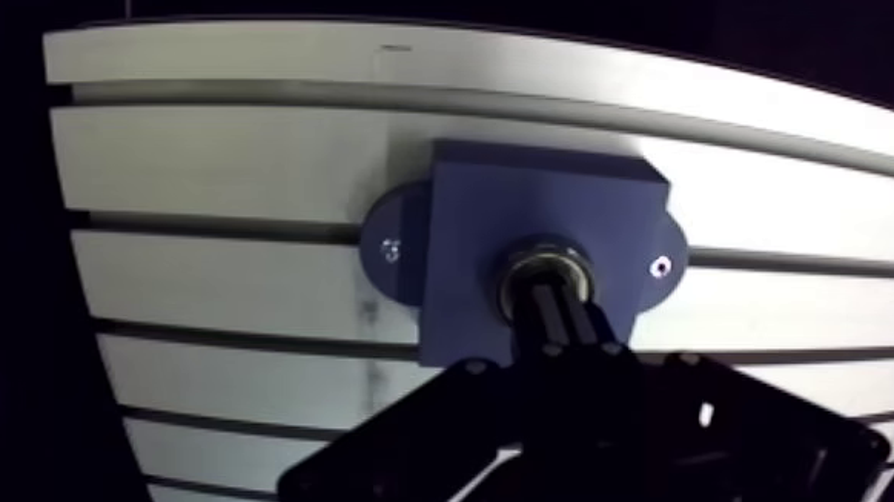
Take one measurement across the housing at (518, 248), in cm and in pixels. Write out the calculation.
True size ≈ 11.7 cm
Edges: (360, 257), (685, 239)
Apparent size = √((685 − 360)² + (257 − 239)²) = 325 px
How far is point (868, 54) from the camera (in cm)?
18.3
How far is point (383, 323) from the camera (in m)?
0.224
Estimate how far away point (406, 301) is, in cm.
20.6
